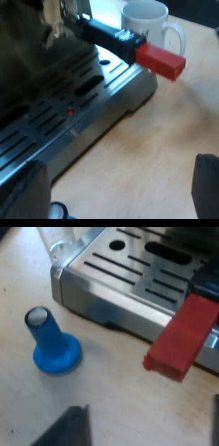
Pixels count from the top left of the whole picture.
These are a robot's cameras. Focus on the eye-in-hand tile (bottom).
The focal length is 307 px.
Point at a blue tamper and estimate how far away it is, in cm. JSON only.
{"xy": [52, 345], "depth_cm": 30.9}
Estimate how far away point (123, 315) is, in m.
0.32
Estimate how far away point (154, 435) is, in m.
0.29
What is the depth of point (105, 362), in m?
0.34
